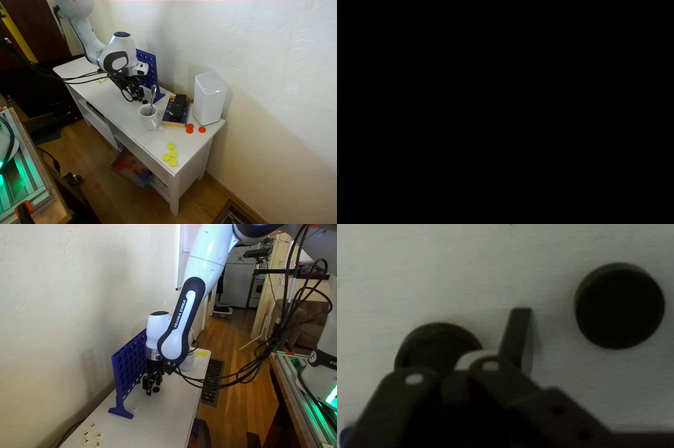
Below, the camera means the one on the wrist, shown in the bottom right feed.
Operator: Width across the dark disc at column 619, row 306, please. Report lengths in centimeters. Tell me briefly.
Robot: 3.1 cm, roughly.
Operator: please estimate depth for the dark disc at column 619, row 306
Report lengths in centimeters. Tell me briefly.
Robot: It's about 15.3 cm away.
